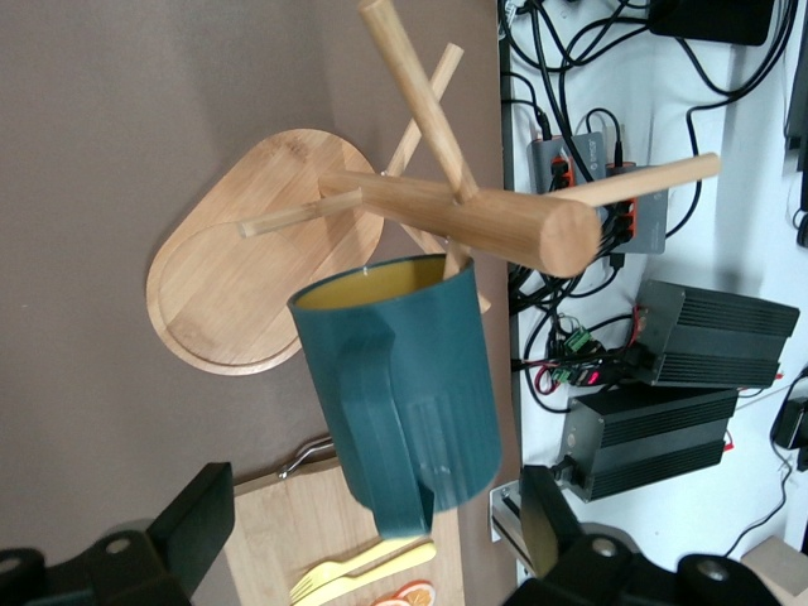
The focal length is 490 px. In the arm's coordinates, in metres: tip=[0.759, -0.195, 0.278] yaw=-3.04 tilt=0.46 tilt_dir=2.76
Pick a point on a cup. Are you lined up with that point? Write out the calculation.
Cup: pixel (397, 379)
Going straight down, the gripper lands at: (366, 474)
Gap right in the picture ≈ 0.017 m
Gap up in the picture ≈ 0.029 m
Picture right, in the arm's axes = (cos(yaw), sin(yaw)) = (cos(-3.04), sin(-3.04)) = (-0.995, -0.101)
Picture up, in the arm's axes = (-sin(yaw), cos(yaw)) = (0.101, -0.995)
Move = gap right * picture right + gap up * picture up = 0.017 * (-0.995, -0.101) + 0.029 * (0.101, -0.995) = (-0.014, -0.031) m
New position = tip + move = (0.759, -0.195) + (-0.014, -0.031) = (0.745, -0.226) m
Distance to move = sqrt((-0.014)^2 + (-0.031)^2) = 0.034 m
Lined up (within 0.02 m)? 0.034 >= 0.02, so no
